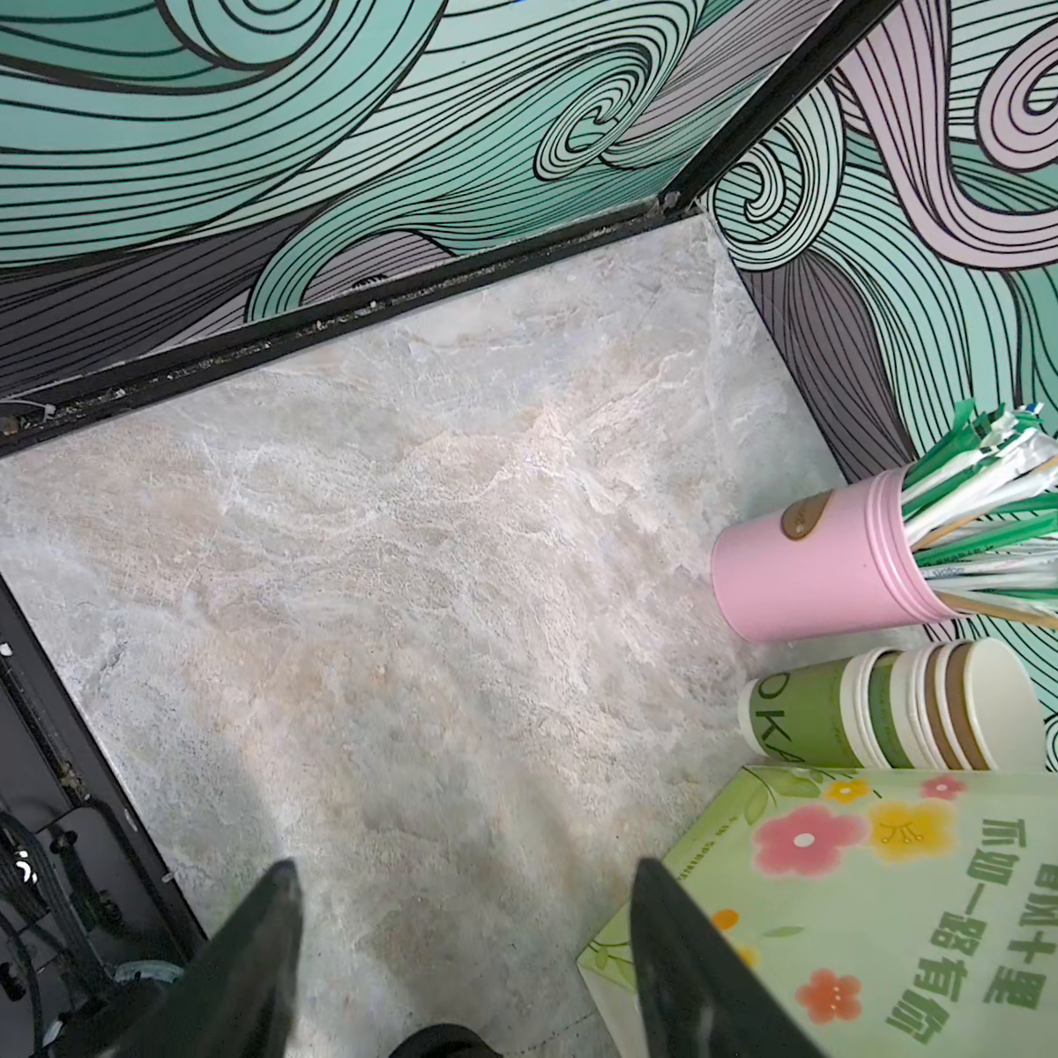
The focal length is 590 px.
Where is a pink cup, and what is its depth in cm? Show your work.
Location: (816, 570)
Edge pixels: (722, 612), (908, 549)
Span in the image = √((908 - 722)² + (612 - 549)²) = 196 px
Actual span ≈ 14.6 cm
Depth = focal length · actual span / span in the image = 590 · 14.6 / 196 = 43.9 cm
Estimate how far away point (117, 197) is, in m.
0.279
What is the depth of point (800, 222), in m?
0.631
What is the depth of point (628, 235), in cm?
59.0
